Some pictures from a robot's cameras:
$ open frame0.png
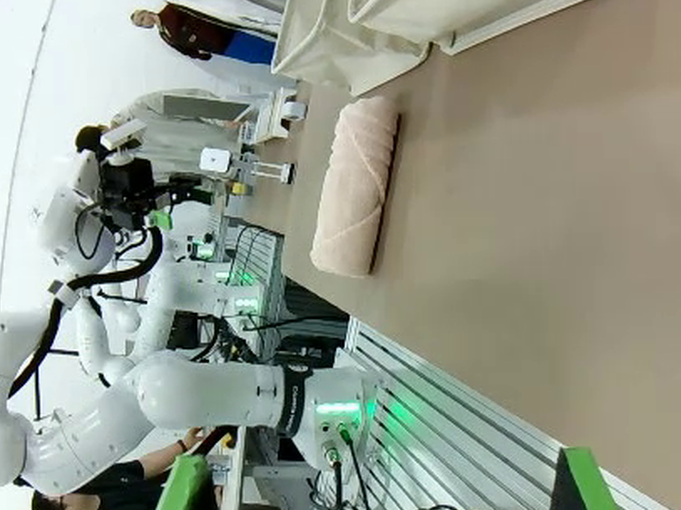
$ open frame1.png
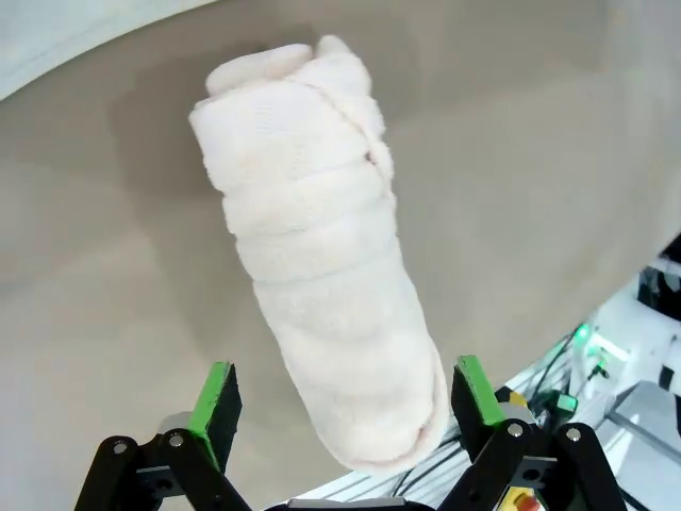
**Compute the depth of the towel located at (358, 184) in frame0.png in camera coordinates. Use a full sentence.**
The z-distance from the camera to the towel located at (358, 184) in frame0.png is 27.2 in.

